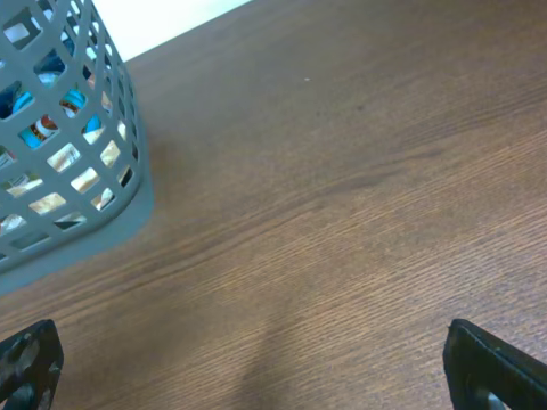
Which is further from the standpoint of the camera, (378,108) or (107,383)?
(378,108)

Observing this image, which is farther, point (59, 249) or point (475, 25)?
point (475, 25)

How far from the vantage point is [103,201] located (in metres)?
0.280

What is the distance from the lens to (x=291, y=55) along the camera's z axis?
1.370 ft

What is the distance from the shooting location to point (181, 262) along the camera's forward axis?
0.276 m

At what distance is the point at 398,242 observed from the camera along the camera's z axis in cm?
23.8

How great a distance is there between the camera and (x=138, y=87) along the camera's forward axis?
48.1 cm

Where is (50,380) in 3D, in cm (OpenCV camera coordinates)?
(-5.2, 4.1, 8.3)

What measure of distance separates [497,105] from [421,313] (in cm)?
18.0

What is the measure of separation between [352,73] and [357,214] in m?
0.171

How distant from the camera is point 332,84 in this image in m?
0.360

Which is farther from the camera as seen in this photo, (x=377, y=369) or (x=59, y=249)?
(x=59, y=249)

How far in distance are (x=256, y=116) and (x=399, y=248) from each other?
19.6cm

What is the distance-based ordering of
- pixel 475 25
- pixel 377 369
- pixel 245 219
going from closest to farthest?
pixel 377 369
pixel 245 219
pixel 475 25

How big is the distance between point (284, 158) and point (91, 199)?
155 mm

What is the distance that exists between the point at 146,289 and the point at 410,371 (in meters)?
0.183

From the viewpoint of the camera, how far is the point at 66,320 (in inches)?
10.66

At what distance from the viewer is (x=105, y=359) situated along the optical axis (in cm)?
24.2

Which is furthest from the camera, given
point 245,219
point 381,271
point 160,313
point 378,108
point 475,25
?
point 475,25

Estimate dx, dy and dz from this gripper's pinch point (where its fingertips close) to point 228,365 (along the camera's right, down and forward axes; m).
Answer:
(-0.022, 0.060, 0.123)

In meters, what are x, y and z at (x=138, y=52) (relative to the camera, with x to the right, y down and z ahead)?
(-0.205, -0.231, 0.548)

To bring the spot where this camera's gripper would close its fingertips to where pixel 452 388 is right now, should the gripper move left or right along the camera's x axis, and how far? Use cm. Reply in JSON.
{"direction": "right", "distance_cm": 4.7}

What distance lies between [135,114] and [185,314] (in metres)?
0.222

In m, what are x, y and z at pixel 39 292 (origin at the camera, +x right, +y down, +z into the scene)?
(-0.195, 0.073, 0.297)

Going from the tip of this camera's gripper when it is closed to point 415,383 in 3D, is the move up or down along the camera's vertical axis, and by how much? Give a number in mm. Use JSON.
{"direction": "down", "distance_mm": 55}

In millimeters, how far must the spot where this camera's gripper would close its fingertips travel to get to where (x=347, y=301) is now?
139

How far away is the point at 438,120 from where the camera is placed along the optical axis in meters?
0.294
